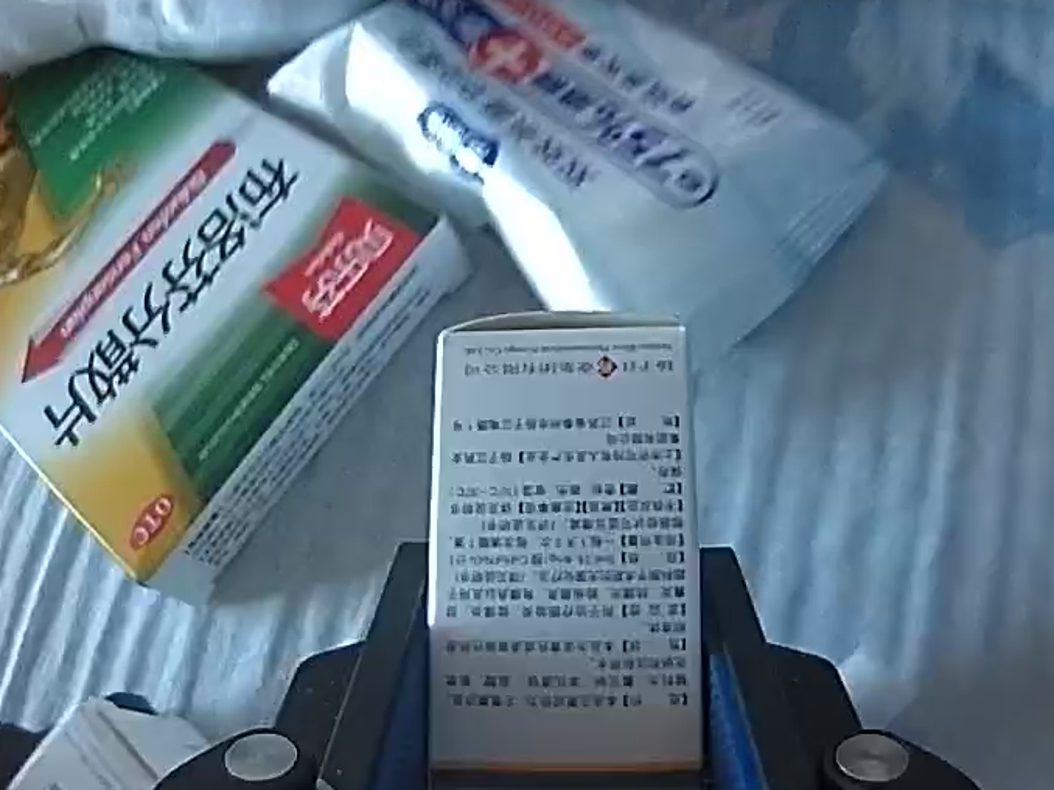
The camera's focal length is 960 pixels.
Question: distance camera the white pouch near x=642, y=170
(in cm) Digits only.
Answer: 16.0

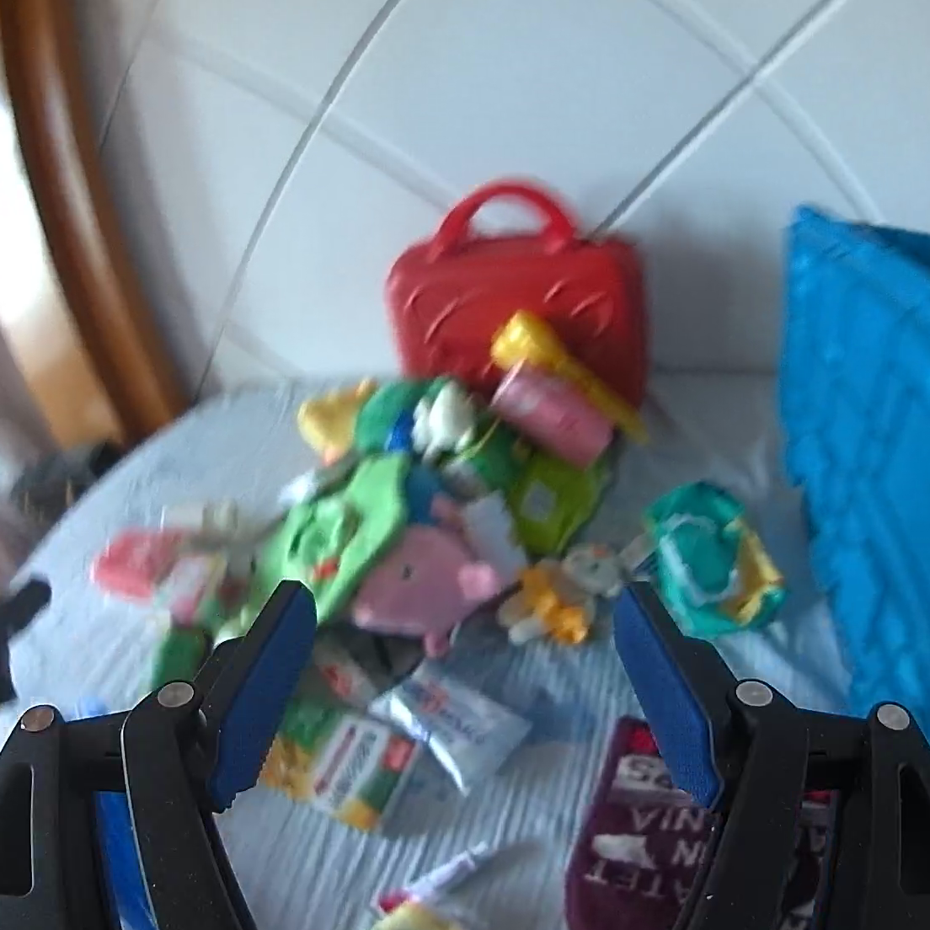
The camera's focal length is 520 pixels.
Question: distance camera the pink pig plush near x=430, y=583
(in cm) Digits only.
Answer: 39.5

